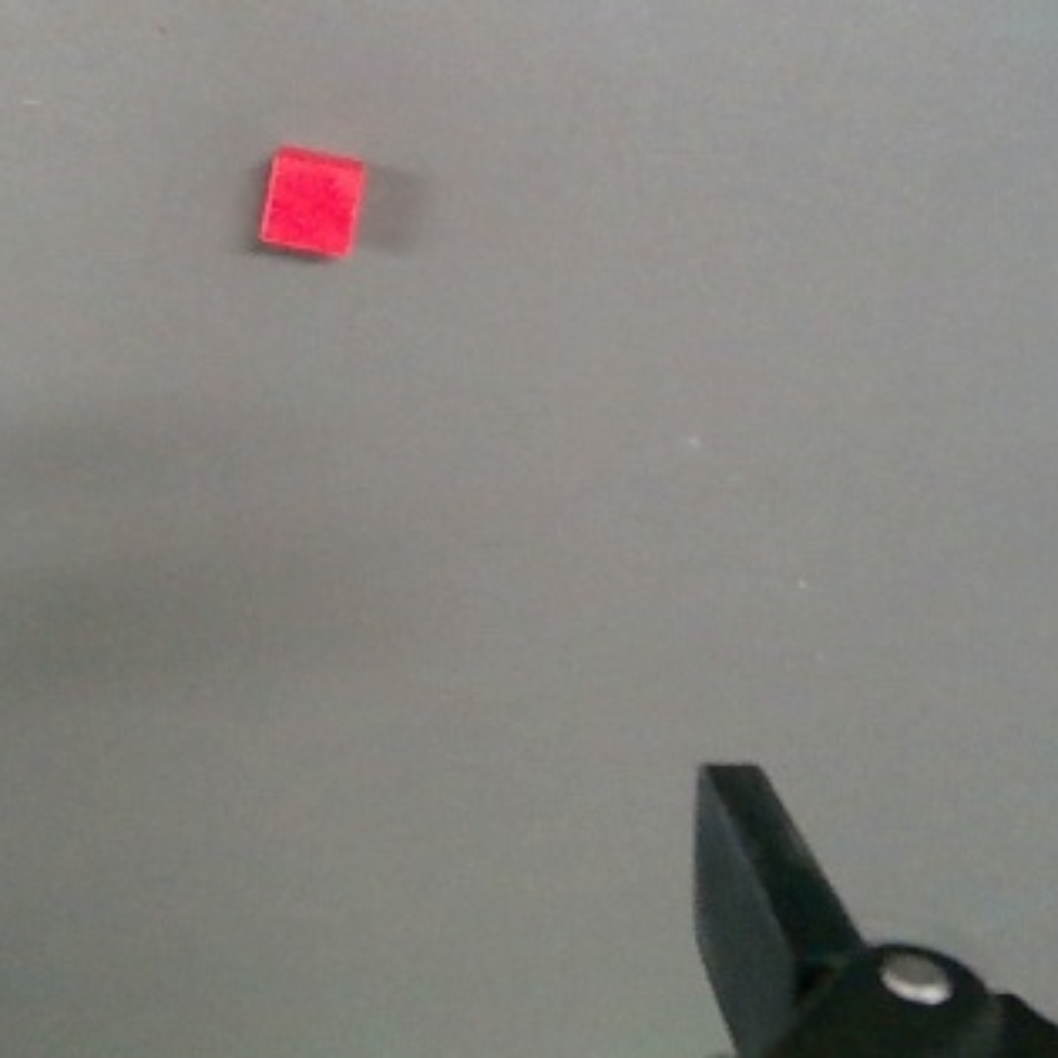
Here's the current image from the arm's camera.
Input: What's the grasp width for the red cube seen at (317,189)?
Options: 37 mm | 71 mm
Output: 37 mm
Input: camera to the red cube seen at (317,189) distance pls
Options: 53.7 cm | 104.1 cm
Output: 53.7 cm
